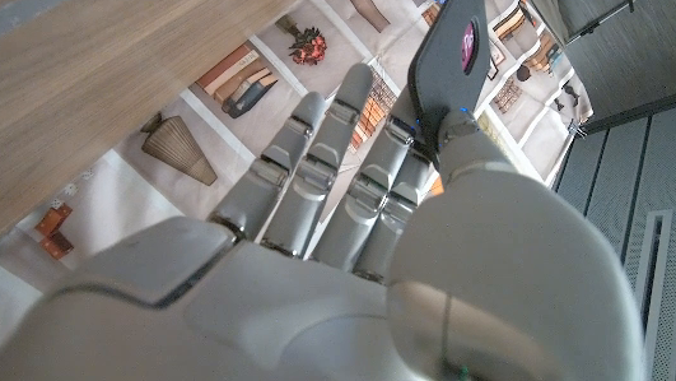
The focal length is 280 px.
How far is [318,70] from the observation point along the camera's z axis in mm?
606

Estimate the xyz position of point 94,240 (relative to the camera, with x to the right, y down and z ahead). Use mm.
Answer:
(-353, 67, 420)

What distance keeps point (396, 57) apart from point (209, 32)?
42.2cm

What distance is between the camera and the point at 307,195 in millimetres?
110

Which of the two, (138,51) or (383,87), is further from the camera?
(383,87)

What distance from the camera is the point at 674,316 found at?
3.173ft

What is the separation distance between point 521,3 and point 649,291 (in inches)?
43.81

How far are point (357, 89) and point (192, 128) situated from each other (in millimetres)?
451

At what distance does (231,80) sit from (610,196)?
1826 mm

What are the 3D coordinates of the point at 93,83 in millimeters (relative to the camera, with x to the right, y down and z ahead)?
(-269, -108, 322)

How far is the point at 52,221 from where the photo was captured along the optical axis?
0.404 metres

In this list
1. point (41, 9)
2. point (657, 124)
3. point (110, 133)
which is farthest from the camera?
point (657, 124)

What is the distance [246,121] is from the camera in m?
0.533

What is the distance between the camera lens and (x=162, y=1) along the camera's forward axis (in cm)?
31.9

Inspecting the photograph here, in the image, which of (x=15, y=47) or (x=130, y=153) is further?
(x=130, y=153)

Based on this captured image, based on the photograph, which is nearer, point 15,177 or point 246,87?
point 15,177

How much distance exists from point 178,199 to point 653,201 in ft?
6.152

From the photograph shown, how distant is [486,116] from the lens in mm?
780

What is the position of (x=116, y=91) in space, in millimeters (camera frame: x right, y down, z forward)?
(-274, -113, 361)

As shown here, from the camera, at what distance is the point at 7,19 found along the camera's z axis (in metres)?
0.213

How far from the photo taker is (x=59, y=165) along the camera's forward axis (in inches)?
14.62

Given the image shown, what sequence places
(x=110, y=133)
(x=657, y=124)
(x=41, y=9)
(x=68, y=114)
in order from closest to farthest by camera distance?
(x=41, y=9) < (x=68, y=114) < (x=110, y=133) < (x=657, y=124)

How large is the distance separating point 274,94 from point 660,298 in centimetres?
151.2
